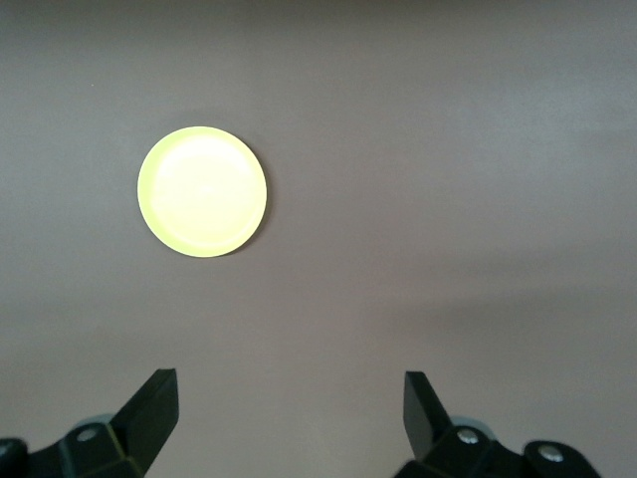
How far is point <374, 281> from point <473, 198> in m? Round it. Leave out the unit.
=> 0.19
From where this photo was taken, how far away is point <40, 149> in m? Round it. Leave out the unit.
=> 0.56
Camera distance of point <471, 84> in m? Round it. Leave out the unit.
=> 0.54
What distance is there between point <471, 84> and point <40, 302> in m? Round it. Leave out the unit.
=> 0.72
1.2 m — is point <473, 198> closer than that to the camera? Yes or no?
=> Yes
